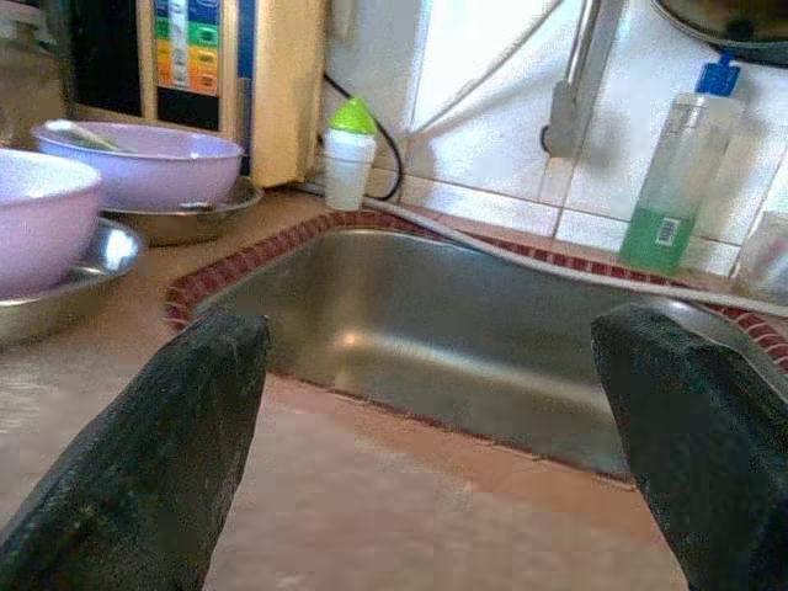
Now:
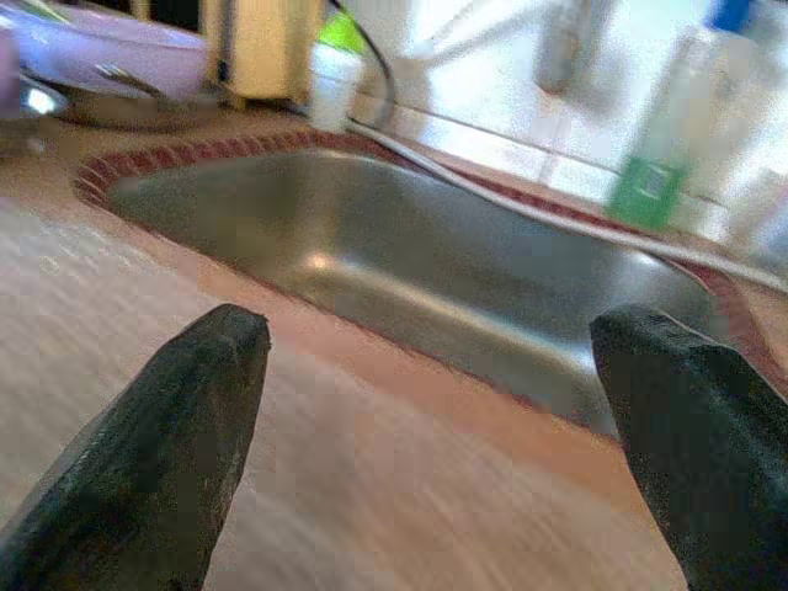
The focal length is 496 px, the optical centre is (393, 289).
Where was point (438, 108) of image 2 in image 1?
[445, 176]
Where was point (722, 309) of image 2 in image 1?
[764, 350]
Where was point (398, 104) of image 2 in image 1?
[404, 174]
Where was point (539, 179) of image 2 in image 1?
[553, 234]
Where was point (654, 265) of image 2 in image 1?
[684, 309]
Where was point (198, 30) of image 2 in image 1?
[219, 128]
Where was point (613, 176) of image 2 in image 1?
[621, 225]
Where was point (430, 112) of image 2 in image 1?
[437, 179]
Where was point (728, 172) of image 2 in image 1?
[725, 213]
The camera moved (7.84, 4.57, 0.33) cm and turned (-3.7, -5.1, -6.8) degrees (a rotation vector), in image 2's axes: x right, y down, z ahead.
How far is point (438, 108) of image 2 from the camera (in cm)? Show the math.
Same point in image 1: (445, 176)
Lens distortion: small
Corrected for the turn = (445, 176) rotated by (3.7, 5.1, 6.8) degrees = (507, 150)
Parallax in x = 507 - 438 = 69 px
Pixels from centre = 507 - 393 = 114 px
Depth = (focal length * move right - pixels from centre * move ahead) / parallax = (496 * 7.84 - 114 * 0.33) / 69 = (3888.64 - 37.62) / 69 = 3851.02 / 69 = 55.8 cm
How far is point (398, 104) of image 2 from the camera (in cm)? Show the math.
Same point in image 1: (404, 174)
Lens distortion: small
Corrected for the turn = (404, 174) rotated by (3.7, 5.1, 6.8) degrees = (465, 144)
Parallax in x = 465 - 398 = 67 px
Pixels from centre = 465 - 393 = 72 px
Depth = (focal length * move right - pixels from centre * move ahead) / parallax = (496 * 7.84 - 72 * 0.33) / 67 = (3888.64 - 23.76) / 67 = 3864.88 / 67 = 57.7 cm
